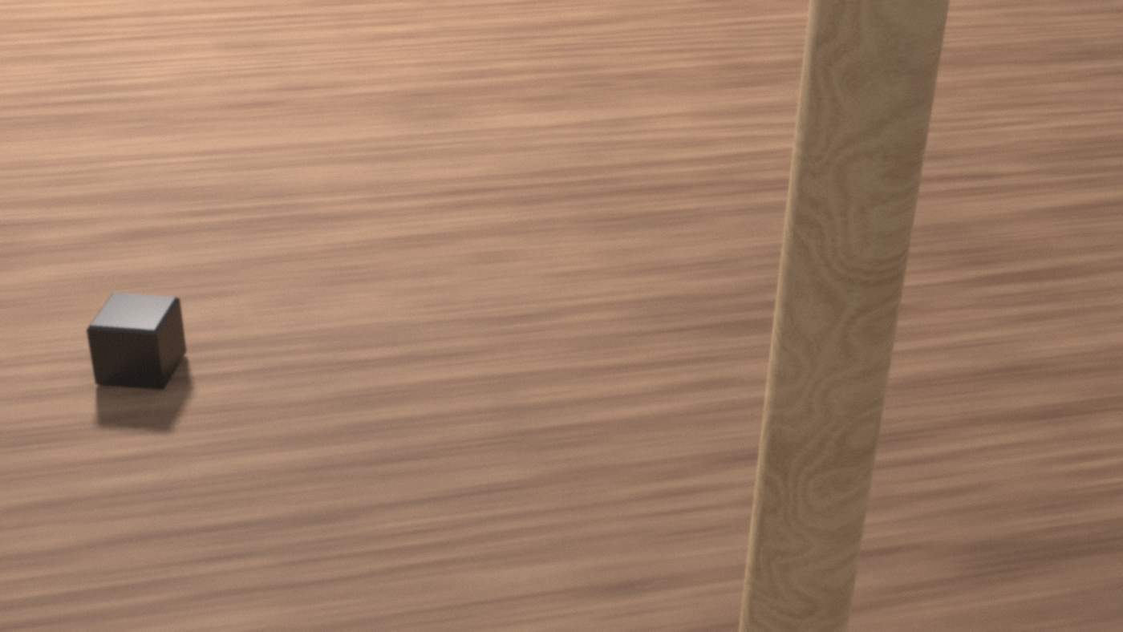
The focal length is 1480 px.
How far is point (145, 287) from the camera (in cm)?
64.0
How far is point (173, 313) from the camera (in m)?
0.57
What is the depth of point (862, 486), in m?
0.30
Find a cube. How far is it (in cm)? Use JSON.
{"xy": [136, 341], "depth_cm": 56.1}
